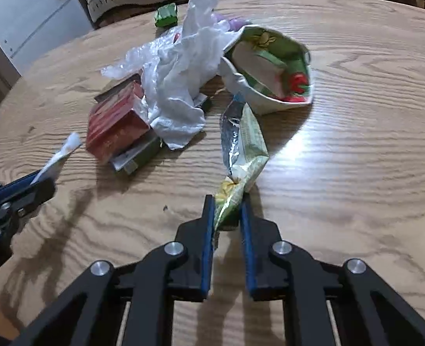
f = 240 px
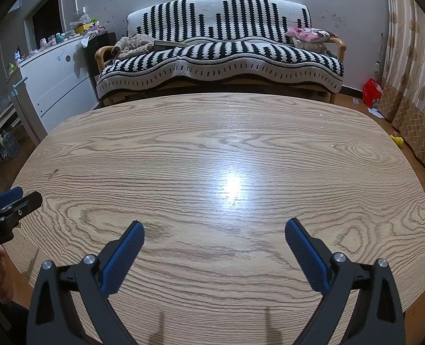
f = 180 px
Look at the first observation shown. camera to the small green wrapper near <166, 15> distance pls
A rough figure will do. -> 11 in
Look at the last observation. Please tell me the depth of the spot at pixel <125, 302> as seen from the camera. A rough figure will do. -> 5 in
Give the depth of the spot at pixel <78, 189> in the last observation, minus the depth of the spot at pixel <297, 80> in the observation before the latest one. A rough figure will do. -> 3 in
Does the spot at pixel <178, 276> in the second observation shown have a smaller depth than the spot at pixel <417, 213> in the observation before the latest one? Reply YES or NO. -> NO
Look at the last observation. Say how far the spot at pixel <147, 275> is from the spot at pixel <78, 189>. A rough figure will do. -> 8 in
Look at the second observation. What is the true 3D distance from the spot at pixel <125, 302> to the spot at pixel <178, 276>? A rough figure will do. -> 3 in
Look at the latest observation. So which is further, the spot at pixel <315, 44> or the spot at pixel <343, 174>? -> the spot at pixel <315, 44>
